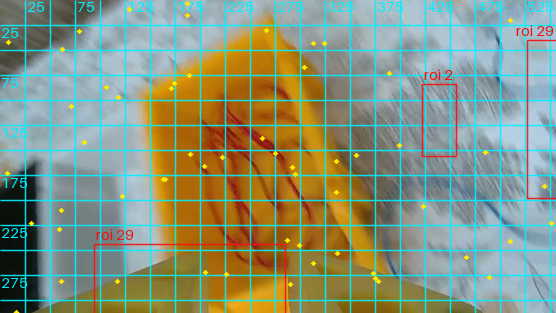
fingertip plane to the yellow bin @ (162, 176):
17.2 centimetres
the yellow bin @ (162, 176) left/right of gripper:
left
